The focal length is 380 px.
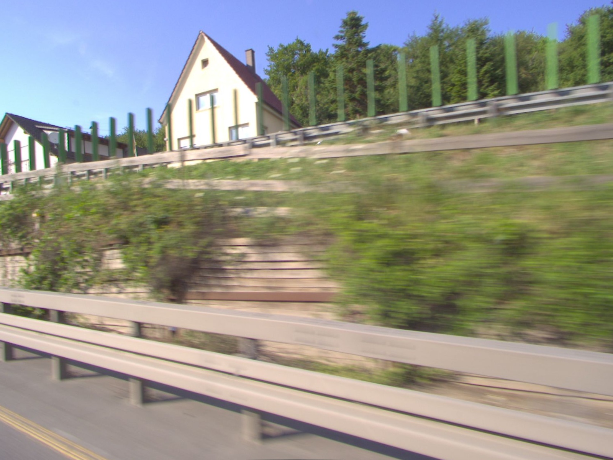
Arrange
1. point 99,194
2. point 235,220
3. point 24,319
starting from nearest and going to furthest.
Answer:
point 235,220 < point 99,194 < point 24,319

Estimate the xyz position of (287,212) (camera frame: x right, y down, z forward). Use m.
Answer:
(-0.26, -0.23, 5.13)

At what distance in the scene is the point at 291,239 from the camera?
4.56 meters

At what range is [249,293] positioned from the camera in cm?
486

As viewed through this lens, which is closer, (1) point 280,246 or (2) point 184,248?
(1) point 280,246

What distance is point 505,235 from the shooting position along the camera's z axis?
3423 millimetres

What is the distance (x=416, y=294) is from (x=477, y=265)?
590 mm

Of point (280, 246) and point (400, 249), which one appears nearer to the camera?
point (400, 249)

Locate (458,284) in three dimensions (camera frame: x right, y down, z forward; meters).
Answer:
(1.40, 0.49, 3.52)

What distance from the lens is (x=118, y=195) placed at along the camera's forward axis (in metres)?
6.34

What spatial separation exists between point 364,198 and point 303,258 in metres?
1.01

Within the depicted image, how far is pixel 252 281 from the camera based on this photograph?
4.89m

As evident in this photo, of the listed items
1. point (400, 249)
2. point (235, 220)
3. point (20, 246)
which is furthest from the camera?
point (20, 246)

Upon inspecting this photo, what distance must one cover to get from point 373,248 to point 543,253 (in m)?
1.48

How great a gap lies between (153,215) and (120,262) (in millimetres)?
1188

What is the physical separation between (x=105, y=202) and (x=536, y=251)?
582cm

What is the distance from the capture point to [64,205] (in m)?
7.02

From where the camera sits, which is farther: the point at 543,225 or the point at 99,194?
the point at 99,194

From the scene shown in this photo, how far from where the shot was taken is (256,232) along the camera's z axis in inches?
190

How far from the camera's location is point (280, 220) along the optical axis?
4.81 meters

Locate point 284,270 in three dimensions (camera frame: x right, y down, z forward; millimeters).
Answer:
(-271, 481, 4678)

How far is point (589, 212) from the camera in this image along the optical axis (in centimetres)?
316

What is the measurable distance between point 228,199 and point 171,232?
4.35 feet
